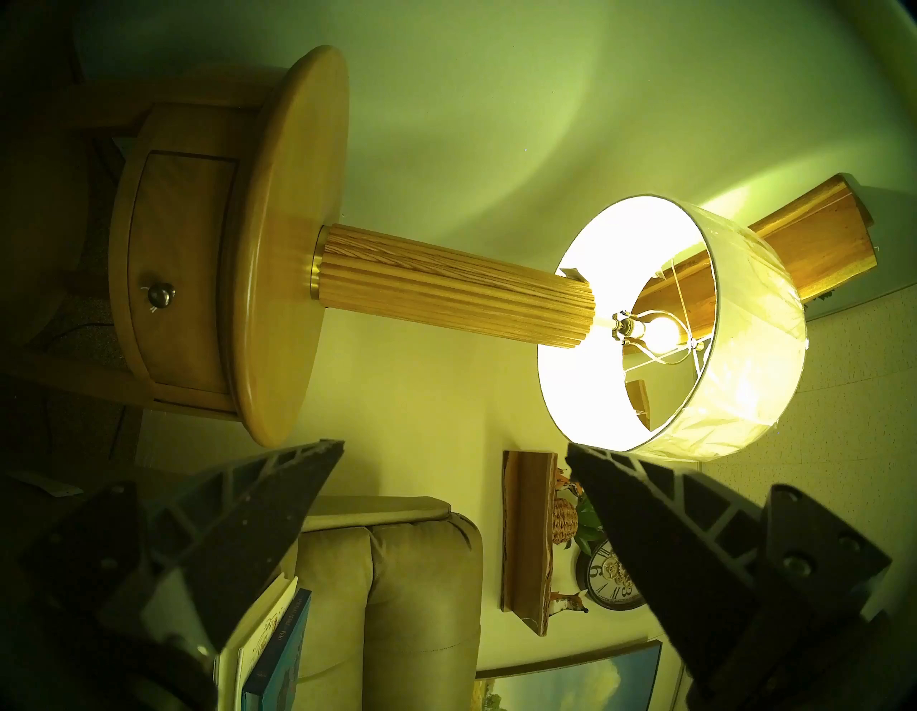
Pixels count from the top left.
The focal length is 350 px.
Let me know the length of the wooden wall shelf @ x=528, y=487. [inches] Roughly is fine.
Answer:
approximately 23 inches
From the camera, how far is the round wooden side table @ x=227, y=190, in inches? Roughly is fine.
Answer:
approximately 9 inches
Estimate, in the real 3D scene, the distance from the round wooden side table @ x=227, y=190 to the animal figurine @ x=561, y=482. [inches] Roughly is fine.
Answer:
approximately 50 inches
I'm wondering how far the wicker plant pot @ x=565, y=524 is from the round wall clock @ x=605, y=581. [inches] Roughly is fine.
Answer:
approximately 17 inches
